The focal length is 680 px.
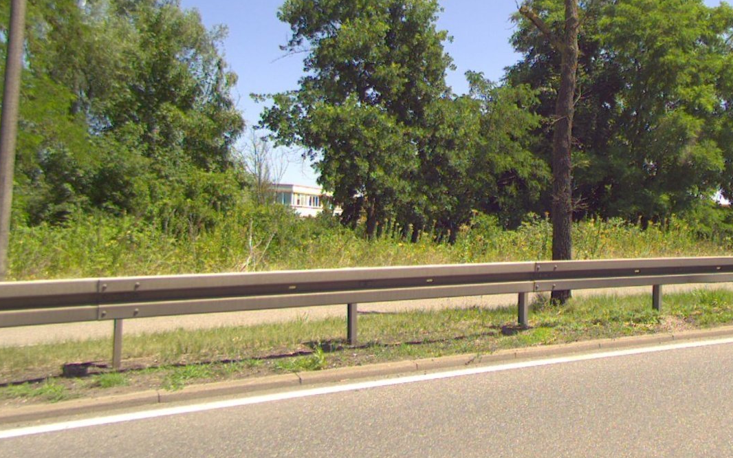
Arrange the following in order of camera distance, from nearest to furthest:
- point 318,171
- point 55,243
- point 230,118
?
point 55,243
point 318,171
point 230,118

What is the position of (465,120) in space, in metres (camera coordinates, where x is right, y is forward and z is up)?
(3.31, 22.33, 3.50)

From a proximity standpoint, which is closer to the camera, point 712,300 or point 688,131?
point 712,300

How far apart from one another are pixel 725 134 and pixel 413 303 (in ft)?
61.3

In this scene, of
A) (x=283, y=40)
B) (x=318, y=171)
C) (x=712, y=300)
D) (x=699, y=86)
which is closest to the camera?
(x=712, y=300)

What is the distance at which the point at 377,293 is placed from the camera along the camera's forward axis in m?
6.21

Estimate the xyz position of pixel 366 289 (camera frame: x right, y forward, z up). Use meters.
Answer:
(0.01, 6.12, -0.51)

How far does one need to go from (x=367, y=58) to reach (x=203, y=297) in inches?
671

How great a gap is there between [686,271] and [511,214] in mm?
16299

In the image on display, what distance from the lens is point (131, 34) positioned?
2494cm

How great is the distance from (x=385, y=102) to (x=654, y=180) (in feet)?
33.0

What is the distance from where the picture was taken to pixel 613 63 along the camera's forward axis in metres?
25.5

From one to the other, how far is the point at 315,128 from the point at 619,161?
1083 cm

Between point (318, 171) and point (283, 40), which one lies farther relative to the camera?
point (283, 40)

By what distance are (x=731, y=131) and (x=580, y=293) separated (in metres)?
17.7

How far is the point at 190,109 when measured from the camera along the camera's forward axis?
24.2 meters

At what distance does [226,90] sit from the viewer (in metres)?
27.8

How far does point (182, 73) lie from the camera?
2293 cm

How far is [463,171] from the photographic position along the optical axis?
22.4 meters

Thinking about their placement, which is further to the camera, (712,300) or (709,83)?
(709,83)

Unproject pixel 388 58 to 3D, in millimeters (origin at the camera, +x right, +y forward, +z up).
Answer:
(718, 20755, 5074)

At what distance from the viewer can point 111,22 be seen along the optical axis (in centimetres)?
2523

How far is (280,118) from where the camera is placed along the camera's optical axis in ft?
63.6
